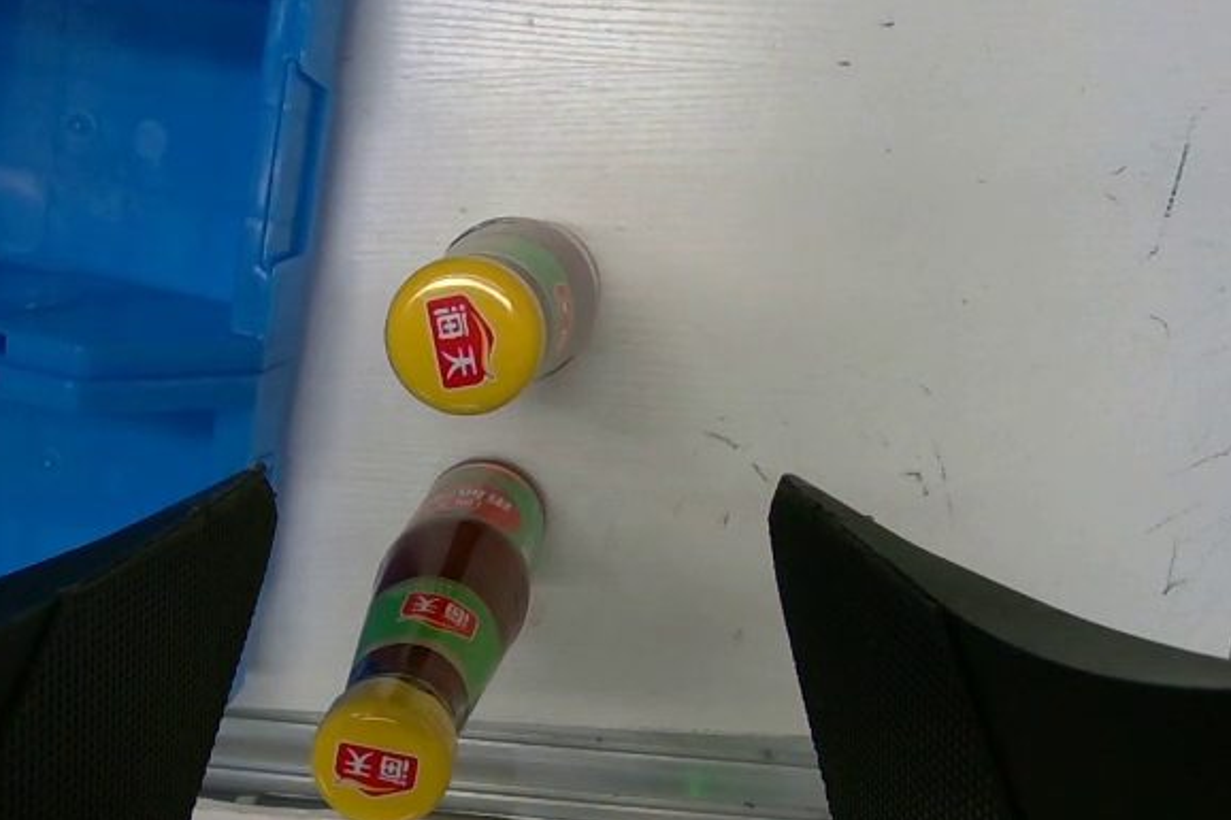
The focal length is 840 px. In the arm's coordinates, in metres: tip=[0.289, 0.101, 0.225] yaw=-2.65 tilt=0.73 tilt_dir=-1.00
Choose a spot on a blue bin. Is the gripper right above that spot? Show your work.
Blue bin: at (107, 47)
Spot straight below the gripper: (575, 360)
Error right in the image: about -0.198 m
Error up in the image: about 0.131 m
Image right, in the arm's axes = (cos(yaw), sin(yaw)) = (cos(-2.65), sin(-2.65)) = (-0.882, -0.472)
Image up, in the arm's axes = (-sin(yaw), cos(yaw)) = (0.472, -0.882)
Move = error right * image right + error up * image up = -0.198 * (-0.882, -0.472) + 0.131 * (0.472, -0.882) = (0.236, -0.022) m
Goal = tip + move = (0.289, 0.101) + (0.236, -0.022) = (0.525, 0.079) m
Length of the move = sqrt(0.236^2 + (-0.022)^2) = 0.237 m
Lined up (within 0.02 m)? 0.237 >= 0.02, so no
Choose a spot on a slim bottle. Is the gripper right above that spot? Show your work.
Slim bottle: at (452, 588)
Spot straight below the gripper: (575, 360)
Error right in the image: about -0.030 m
Error up in the image: about -0.053 m
Image right, in the arm's axes = (cos(yaw), sin(yaw)) = (cos(-2.65), sin(-2.65)) = (-0.882, -0.472)
Image up, in the arm's axes = (-sin(yaw), cos(yaw)) = (0.472, -0.882)
Move = error right * image right + error up * image up = -0.030 * (-0.882, -0.472) + (-0.053) * (0.472, -0.882) = (0.001, 0.061) m
Goal = tip + move = (0.289, 0.101) + (0.001, 0.061) = (0.290, 0.162) m
Length of the move = sqrt(0.001^2 + 0.061^2) = 0.061 m
Lined up (within 0.02 m)? 0.061 >= 0.02, so no
